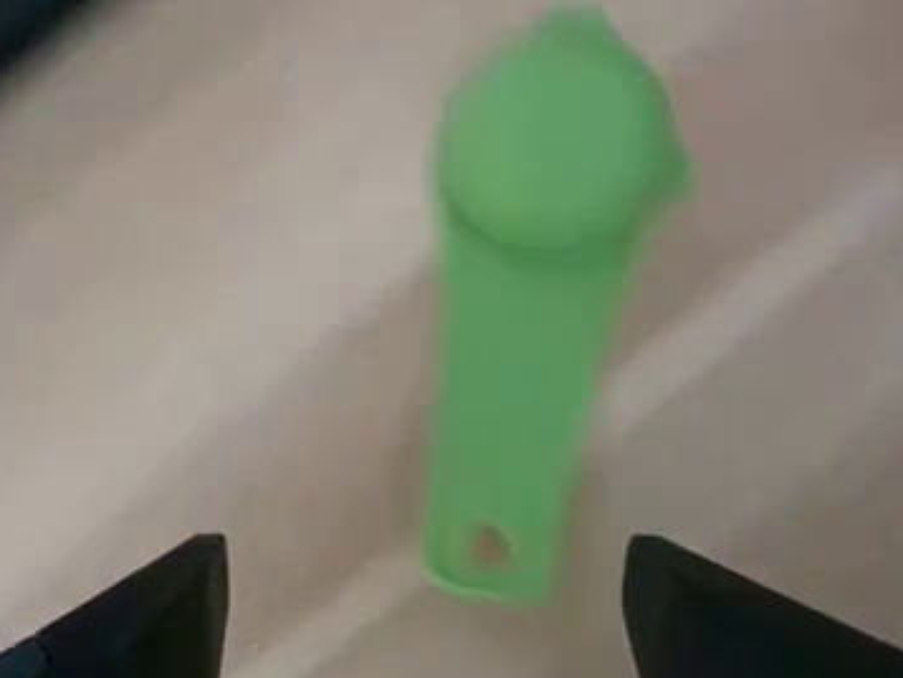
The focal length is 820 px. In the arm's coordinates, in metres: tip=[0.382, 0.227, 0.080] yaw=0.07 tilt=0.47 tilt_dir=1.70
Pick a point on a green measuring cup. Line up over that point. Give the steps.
Green measuring cup: at (560, 160)
Where the gripper would land: (401, 546)
Gap right in the image ≈ 0.036 m
Gap up in the image ≈ 0.087 m
Image right, in the arm's axes = (cos(yaw), sin(yaw)) = (cos(0.07), sin(0.07)) = (0.998, 0.070)
Image up, in the arm's axes = (-sin(yaw), cos(yaw)) = (-0.070, 0.998)
Move = gap right · image right + gap up · image up = 0.036 · (0.998, 0.070) + 0.087 · (-0.070, 0.998) = (0.030, 0.089) m
Target = tip + move = (0.382, 0.227) + (0.030, 0.089) = (0.412, 0.316) m
Distance to move = √(0.030² + 0.089²) = 0.094 m
Lined up to begin with (within 0.02 m)? 0.094 ≥ 0.02, so no
